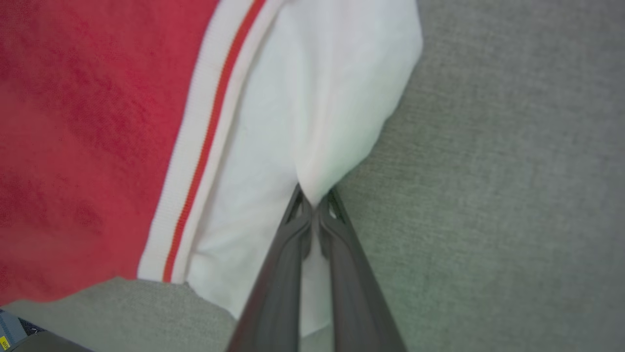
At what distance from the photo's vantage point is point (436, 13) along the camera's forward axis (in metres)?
0.089

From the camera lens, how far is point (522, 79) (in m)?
0.088

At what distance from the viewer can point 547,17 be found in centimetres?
8.5

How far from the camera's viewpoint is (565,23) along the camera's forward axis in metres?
0.084

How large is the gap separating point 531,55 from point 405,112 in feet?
0.176

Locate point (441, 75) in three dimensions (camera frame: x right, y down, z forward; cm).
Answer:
(5.1, -3.8, 9.1)

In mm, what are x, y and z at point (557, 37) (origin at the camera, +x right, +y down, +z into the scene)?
(95, -52, 85)

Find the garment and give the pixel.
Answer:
(273, 121)

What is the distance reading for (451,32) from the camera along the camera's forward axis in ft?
0.292

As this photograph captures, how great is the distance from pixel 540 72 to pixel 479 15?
32 mm

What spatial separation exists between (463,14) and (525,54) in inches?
1.12

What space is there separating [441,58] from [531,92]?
0.120 ft

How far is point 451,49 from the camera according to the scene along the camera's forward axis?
9.0cm

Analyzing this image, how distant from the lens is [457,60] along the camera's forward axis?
0.296ft

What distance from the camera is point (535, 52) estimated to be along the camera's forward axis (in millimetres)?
86
